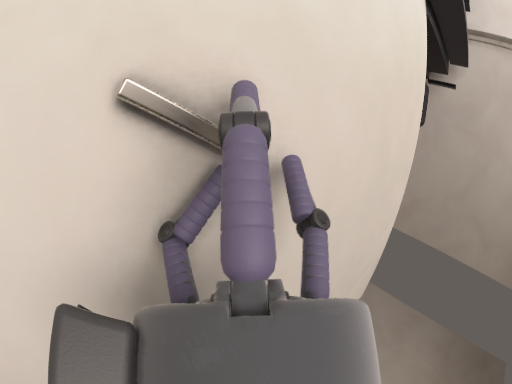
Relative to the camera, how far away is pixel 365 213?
1.064 ft

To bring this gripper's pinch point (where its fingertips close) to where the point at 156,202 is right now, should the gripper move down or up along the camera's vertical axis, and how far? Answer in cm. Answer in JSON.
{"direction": "down", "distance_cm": 2.9}

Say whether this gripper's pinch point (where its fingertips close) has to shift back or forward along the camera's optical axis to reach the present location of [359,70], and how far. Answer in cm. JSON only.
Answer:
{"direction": "forward", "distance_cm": 5.9}

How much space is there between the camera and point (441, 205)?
58.14 inches

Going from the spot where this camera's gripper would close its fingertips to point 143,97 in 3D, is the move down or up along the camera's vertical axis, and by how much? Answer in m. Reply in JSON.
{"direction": "up", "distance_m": 0.018}

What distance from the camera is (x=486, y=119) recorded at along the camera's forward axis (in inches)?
39.79

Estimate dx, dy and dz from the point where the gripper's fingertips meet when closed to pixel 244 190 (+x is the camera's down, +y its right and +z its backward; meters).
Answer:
(0.023, 0.003, 0.077)

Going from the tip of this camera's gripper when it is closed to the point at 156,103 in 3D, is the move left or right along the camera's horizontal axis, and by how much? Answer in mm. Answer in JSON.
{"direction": "left", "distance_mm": 39}

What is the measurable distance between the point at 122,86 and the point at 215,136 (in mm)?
54

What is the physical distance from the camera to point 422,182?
160.4 centimetres

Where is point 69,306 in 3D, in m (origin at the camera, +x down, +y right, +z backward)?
(0.027, -0.044, -0.034)

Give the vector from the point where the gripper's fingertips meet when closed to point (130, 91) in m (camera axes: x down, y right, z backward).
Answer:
(-0.020, -0.048, 0.052)

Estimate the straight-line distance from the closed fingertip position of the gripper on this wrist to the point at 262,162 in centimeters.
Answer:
7.2

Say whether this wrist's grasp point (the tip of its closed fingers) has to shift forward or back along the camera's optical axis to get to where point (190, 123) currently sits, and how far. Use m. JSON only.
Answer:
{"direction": "back", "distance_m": 0.029}

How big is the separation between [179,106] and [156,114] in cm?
1.2

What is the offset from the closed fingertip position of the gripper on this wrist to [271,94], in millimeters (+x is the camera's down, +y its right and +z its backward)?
(-41, 16, -6)

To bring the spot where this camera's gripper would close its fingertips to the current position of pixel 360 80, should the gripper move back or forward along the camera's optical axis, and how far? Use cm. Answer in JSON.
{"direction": "forward", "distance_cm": 6.5}

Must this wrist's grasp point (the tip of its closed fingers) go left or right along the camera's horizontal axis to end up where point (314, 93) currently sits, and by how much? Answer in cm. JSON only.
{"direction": "right", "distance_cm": 5.2}

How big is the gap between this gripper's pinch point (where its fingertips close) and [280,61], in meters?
0.068
